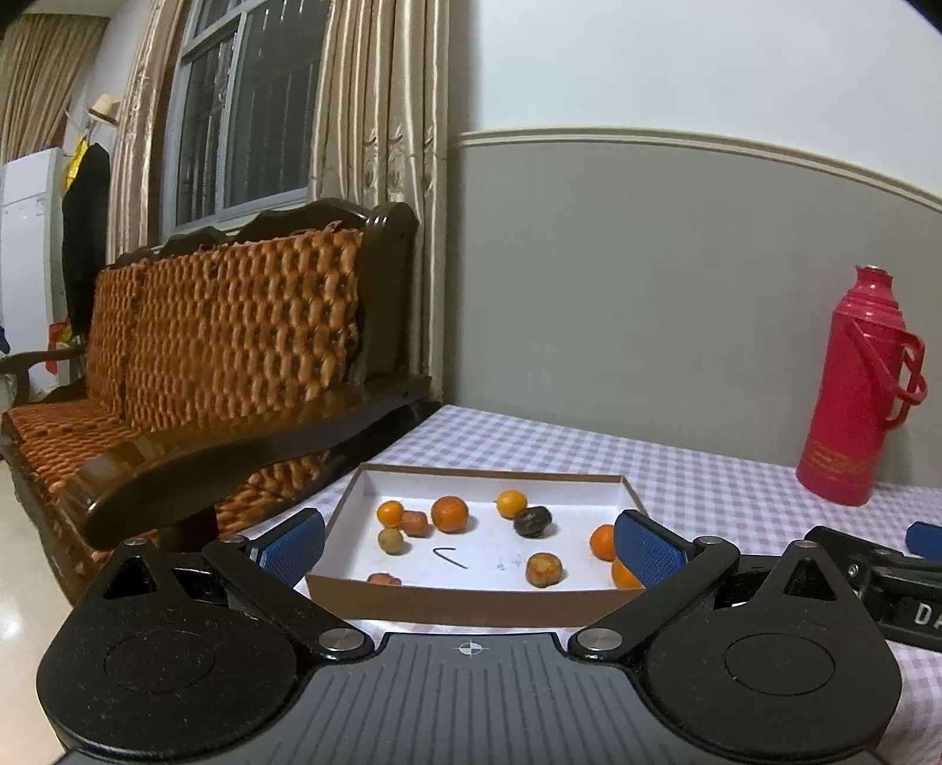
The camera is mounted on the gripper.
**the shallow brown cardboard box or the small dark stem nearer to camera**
the shallow brown cardboard box

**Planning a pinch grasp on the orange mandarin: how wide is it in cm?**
about 4.2 centimetres

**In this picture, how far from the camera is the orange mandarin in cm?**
about 46.4 centimetres

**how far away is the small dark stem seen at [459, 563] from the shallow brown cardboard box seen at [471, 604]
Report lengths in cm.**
about 9.2 centimetres

